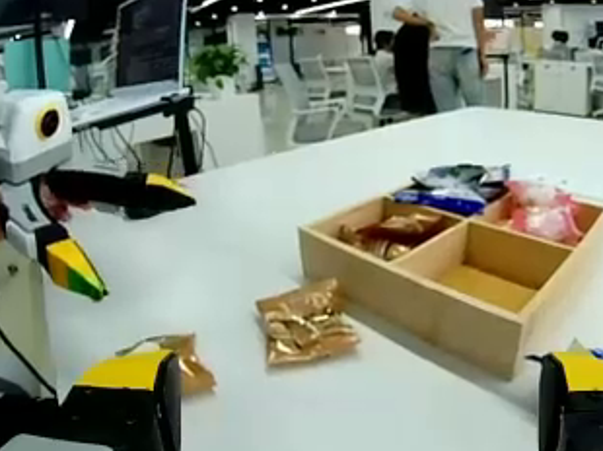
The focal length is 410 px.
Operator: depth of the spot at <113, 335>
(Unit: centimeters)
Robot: 30.4
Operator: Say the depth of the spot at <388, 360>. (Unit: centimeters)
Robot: 25.3
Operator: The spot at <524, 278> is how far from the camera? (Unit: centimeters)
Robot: 28.8
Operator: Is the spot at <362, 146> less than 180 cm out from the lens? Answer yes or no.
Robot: Yes
